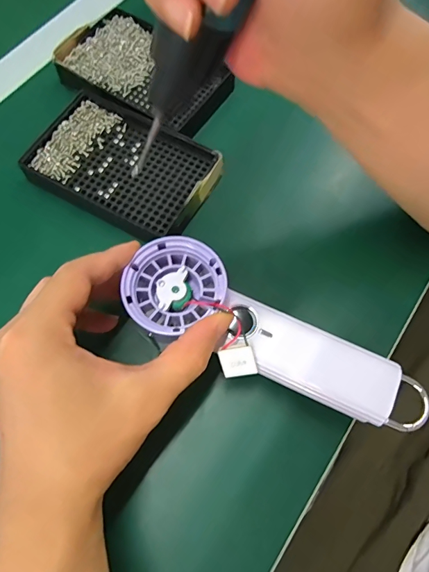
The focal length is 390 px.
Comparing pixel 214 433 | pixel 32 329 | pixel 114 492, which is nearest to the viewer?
pixel 32 329

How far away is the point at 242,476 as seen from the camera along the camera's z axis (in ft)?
0.86

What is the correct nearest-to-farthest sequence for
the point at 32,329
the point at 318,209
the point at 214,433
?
the point at 32,329, the point at 214,433, the point at 318,209

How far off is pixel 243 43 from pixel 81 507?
0.690 feet

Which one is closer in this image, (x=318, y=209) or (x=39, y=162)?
(x=39, y=162)

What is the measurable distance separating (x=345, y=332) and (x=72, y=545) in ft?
0.94

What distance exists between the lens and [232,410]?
272 mm

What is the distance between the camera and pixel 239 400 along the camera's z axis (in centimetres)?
27.5

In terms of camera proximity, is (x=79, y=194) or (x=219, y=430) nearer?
(x=219, y=430)

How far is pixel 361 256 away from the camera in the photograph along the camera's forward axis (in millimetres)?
357

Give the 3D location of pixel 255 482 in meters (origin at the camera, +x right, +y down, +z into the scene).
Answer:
(0.027, 0.132, 0.263)

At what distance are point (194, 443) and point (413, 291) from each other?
0.749ft

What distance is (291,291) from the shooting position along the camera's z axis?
388mm

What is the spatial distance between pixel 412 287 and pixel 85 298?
0.909ft

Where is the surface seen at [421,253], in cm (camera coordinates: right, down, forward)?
(17.4, -2.8, 33.0)

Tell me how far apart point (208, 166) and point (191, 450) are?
0.21 metres

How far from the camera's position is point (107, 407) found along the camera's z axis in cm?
18.6

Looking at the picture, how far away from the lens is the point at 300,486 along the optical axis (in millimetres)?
268

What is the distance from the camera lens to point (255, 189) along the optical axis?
1.229 ft

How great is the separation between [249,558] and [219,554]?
0.02 m

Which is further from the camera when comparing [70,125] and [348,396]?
[70,125]

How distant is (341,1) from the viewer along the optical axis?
0.12m

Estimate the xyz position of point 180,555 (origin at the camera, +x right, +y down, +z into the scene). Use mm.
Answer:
(-20, 159, 231)
